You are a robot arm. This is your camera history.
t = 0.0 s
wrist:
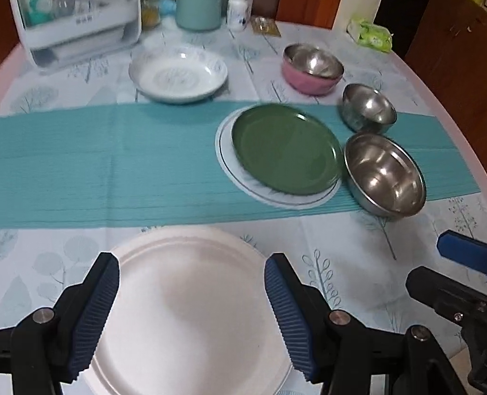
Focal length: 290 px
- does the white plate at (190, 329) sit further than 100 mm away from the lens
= yes
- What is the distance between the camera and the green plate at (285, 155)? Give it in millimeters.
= 437
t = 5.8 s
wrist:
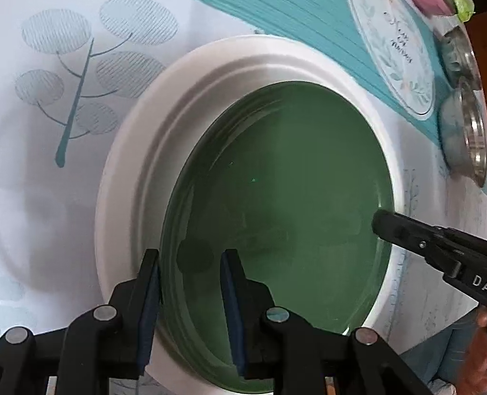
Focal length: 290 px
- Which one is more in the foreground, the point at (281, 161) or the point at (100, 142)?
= point at (100, 142)
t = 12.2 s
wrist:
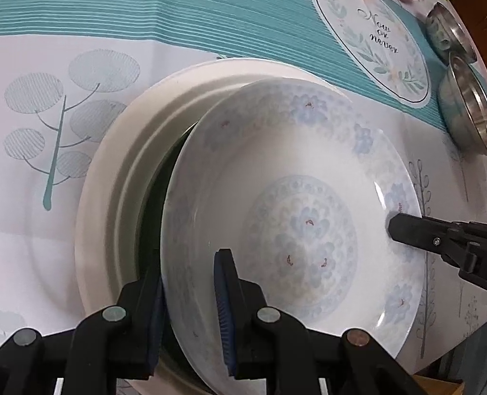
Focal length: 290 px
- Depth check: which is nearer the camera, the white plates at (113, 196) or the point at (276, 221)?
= white plates at (113, 196)
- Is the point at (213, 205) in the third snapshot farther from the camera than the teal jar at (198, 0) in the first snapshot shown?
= no
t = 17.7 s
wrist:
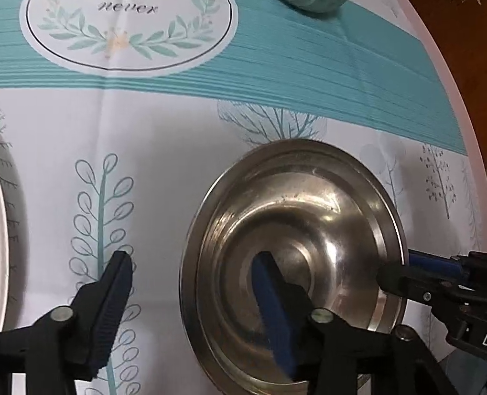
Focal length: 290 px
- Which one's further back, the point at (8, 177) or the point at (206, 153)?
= point at (206, 153)
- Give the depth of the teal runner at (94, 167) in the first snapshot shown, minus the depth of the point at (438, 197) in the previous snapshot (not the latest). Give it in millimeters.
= 100
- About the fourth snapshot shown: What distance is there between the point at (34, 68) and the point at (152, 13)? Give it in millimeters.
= 112
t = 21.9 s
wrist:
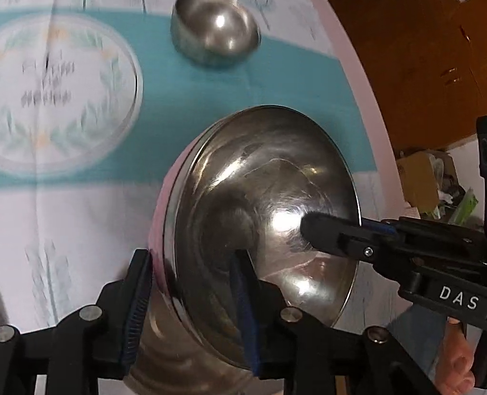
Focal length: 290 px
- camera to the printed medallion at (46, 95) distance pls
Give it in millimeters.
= 227
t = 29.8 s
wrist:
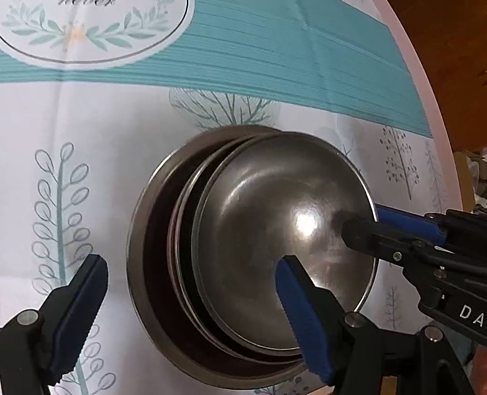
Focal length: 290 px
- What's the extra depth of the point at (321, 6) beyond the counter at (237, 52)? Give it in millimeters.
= 98
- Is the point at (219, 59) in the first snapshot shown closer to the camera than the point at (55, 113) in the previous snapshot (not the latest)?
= no
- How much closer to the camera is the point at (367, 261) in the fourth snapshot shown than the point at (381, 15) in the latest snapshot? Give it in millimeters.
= 266
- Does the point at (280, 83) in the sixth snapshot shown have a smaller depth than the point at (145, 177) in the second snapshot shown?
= no
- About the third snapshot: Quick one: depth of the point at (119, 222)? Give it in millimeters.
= 123
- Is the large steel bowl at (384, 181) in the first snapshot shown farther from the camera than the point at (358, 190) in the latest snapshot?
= yes
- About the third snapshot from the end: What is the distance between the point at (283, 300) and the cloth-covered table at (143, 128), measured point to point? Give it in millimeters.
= 143
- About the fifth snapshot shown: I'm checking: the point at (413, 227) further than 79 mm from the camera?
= yes
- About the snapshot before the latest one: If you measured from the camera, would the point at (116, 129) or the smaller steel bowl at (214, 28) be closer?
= point at (116, 129)
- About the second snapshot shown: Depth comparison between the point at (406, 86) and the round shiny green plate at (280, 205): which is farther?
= point at (406, 86)
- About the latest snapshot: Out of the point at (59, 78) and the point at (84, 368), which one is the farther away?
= point at (59, 78)
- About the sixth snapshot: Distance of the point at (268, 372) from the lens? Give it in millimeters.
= 143
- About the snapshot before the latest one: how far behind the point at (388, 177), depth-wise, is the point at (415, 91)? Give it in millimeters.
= 1023
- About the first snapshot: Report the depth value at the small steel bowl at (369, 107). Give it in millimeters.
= 508
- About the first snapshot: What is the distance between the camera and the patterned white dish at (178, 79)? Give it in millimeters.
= 498
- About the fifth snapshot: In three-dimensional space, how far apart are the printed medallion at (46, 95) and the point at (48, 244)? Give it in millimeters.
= 147
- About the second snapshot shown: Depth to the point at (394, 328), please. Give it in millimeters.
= 269
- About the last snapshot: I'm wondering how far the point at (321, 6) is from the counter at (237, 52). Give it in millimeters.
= 208
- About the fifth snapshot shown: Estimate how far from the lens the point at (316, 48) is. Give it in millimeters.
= 489
